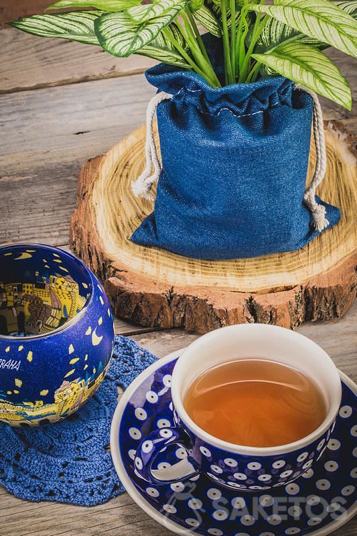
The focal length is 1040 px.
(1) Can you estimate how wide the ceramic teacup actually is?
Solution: 9.0 cm
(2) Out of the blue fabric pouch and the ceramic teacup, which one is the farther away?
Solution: the blue fabric pouch
